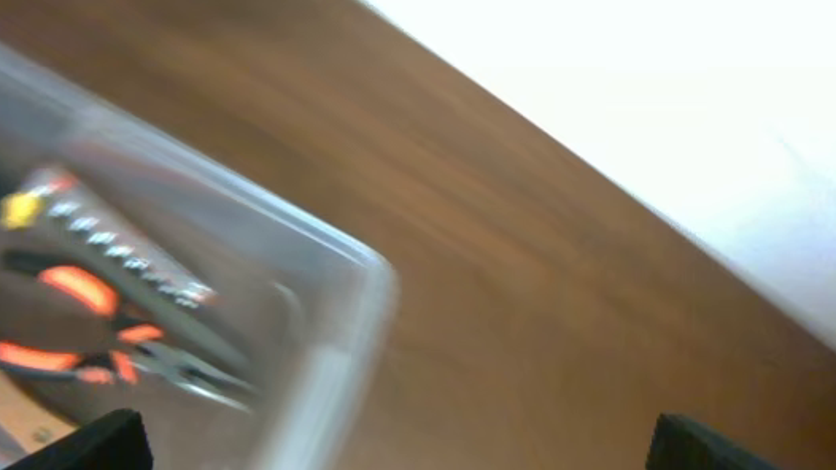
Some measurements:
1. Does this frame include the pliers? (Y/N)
Y
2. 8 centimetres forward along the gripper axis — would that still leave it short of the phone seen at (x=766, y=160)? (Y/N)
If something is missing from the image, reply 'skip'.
skip
